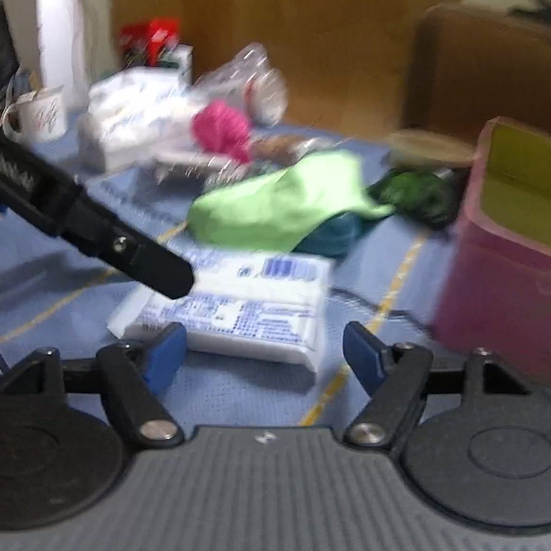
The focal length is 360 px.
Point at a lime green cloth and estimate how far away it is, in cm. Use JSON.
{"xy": [268, 212], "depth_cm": 22.6}
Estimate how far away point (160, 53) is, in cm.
56.5
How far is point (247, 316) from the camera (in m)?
0.168
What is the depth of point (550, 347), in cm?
12.4
